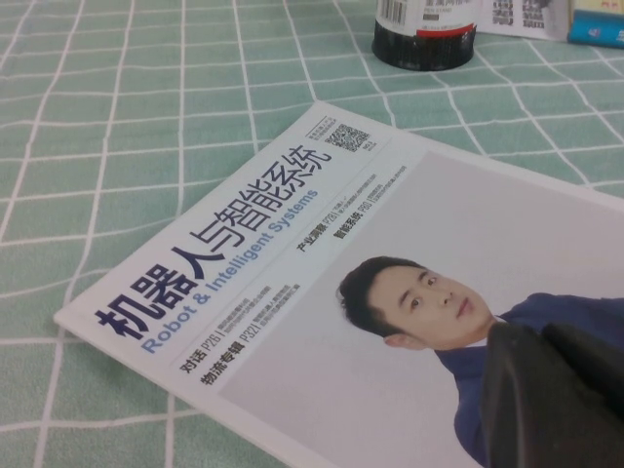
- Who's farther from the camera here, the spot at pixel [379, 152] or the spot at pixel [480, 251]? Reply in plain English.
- The spot at pixel [379, 152] lies farther out.
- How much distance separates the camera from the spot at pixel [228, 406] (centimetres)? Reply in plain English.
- Somewhere near 23.4 centimeters.
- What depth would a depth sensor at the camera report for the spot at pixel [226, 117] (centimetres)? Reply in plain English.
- Depth: 41.7 centimeters.
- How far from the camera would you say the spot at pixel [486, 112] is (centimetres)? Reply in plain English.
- 41.9 centimeters from the camera.
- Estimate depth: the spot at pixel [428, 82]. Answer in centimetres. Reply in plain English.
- Its depth is about 45.4 centimeters.
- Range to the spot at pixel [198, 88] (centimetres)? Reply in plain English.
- The camera is 45.0 centimeters from the spot at pixel [198, 88].
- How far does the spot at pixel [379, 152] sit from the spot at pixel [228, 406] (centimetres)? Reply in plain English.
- Estimated: 18.7 centimeters.
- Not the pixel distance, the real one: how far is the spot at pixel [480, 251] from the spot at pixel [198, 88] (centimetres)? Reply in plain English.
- 25.9 centimeters
